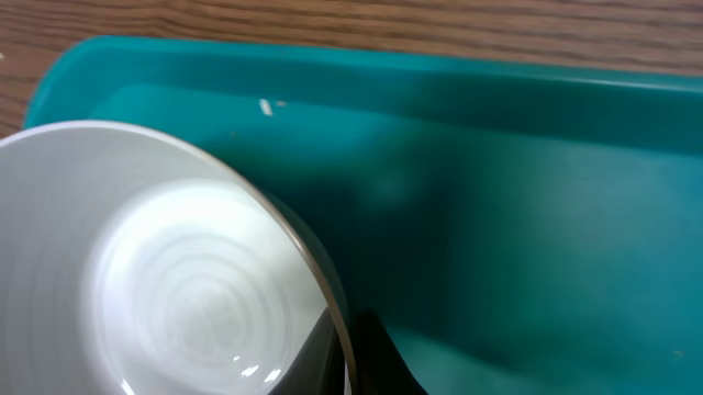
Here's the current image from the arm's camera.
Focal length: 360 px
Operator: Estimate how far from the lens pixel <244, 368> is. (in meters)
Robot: 0.117
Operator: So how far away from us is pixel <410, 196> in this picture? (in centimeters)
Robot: 11.1
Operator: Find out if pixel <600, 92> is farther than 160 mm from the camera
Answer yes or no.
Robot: no
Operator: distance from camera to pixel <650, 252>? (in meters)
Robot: 0.090
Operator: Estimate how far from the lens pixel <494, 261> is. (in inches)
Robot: 4.1
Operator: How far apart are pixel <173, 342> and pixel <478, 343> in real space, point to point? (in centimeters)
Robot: 9.9
